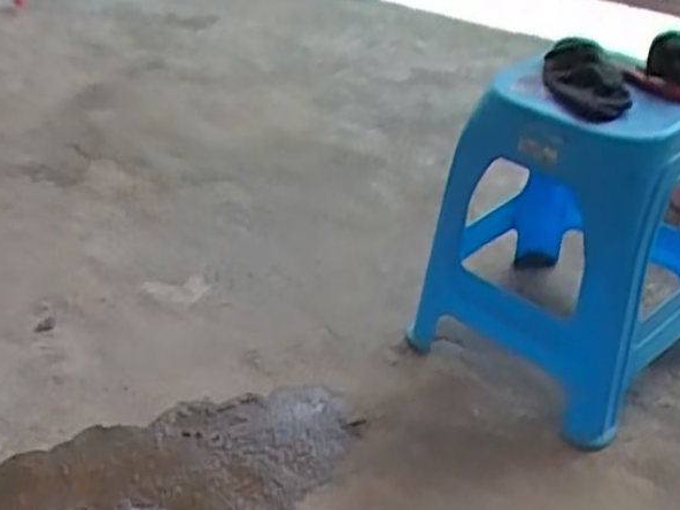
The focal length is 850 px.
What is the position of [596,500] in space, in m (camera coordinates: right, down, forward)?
(0.321, 0.306, 1.059)

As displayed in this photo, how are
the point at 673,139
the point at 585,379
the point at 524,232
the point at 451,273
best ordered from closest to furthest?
the point at 673,139 < the point at 585,379 < the point at 451,273 < the point at 524,232

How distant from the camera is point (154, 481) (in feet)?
3.645

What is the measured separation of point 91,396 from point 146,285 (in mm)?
234

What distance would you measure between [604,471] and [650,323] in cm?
20.4

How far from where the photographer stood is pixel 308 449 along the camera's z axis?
1.152m

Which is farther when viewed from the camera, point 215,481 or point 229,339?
point 229,339

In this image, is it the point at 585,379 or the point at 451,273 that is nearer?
the point at 585,379

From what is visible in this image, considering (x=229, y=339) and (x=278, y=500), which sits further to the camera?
(x=229, y=339)

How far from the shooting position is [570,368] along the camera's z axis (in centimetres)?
112.4

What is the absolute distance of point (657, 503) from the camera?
1.069 m

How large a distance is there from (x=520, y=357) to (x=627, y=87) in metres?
0.396

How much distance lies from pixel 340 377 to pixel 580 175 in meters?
0.475

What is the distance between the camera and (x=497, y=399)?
4.011 ft

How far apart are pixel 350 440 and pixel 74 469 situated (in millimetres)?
373

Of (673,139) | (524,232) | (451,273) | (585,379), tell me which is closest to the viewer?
(673,139)

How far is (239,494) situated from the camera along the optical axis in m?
1.092

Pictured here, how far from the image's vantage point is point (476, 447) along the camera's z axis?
115.9cm

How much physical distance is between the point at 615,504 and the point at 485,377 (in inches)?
10.67

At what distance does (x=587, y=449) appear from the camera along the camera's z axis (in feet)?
3.701

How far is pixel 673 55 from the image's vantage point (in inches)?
43.41

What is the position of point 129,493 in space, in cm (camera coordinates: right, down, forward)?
(-27.1, 30.6, 110.0)

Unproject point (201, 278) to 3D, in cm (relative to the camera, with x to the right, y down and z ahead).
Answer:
(-25.7, 4.4, 158.7)
